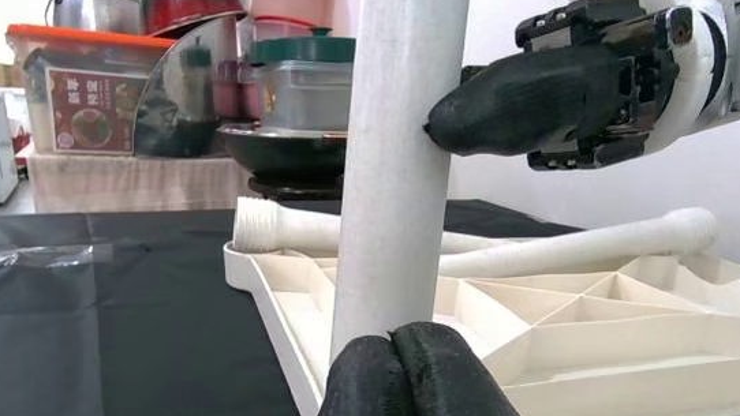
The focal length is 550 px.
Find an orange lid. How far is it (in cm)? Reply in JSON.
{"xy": [30, 32], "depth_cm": 106.6}
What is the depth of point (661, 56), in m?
0.20
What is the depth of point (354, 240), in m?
0.17
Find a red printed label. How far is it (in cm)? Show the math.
Pixel: (93, 104)
Edge pixels: (90, 152), (97, 73)
Size in pixels = sqrt((97 - 90)^2 + (152 - 73)^2) = 79 px
True size: about 15.9 cm
Depth = focal length * true size / size in pixels = 550 * 15.9 / 79 = 110.7 cm
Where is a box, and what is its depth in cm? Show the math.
Pixel: (88, 77)
Edge pixels: (80, 152), (90, 31)
Size in pixels = sqrt((90 - 80)^2 + (152 - 31)^2) = 121 px
True size: about 24.0 cm
Depth = focal length * true size / size in pixels = 550 * 24.0 / 121 = 109.1 cm
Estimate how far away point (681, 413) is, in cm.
26.7
